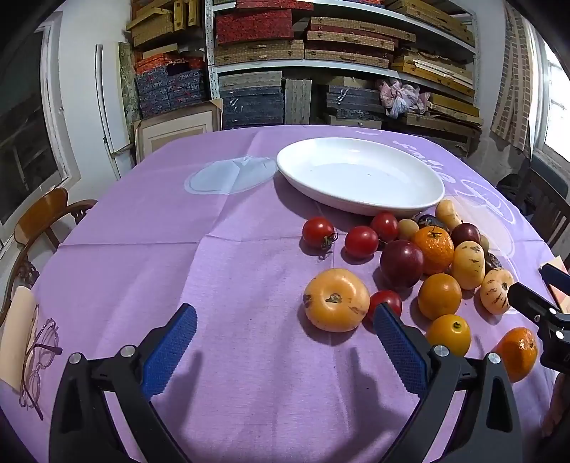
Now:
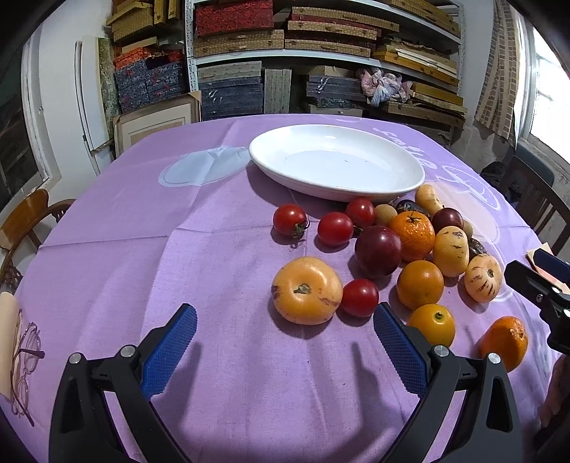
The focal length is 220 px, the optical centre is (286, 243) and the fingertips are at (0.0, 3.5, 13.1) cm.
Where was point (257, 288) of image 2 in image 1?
[286, 296]
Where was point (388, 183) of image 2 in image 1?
[409, 197]
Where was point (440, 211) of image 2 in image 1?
[459, 226]
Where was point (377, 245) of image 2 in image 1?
[400, 258]
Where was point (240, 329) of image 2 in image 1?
[269, 335]
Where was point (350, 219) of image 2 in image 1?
[375, 233]
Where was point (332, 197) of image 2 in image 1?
[358, 211]
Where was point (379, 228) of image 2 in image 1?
[402, 242]
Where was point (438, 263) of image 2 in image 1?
[456, 276]
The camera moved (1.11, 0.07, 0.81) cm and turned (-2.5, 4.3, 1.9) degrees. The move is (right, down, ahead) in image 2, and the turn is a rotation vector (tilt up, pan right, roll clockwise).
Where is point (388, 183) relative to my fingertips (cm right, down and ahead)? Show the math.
Match in image 1: (409, 197)
Lens distortion: too large to triangulate
Estimated depth ~ 27.3 cm
Right of the camera ~ 14.1 cm
Down from the camera ~ -8.3 cm
From the fingertips = (right, down, depth) - fingertips = (14.1, -8.3, 27.3) - (0.0, 3.5, 13.1) = (14.1, -11.8, 14.2) cm
Between the fingers? no
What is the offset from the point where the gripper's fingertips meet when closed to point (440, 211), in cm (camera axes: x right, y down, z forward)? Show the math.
Match in image 1: (459, 226)
Lens distortion: too large to triangulate
Estimated depth ~ 18.9 cm
Right of the camera ~ 16.3 cm
Down from the camera ~ -3.3 cm
From the fingertips = (right, down, depth) - fingertips = (16.3, -3.3, 18.9) - (0.0, 3.5, 13.1) = (16.3, -6.8, 5.8) cm
Between the fingers? no
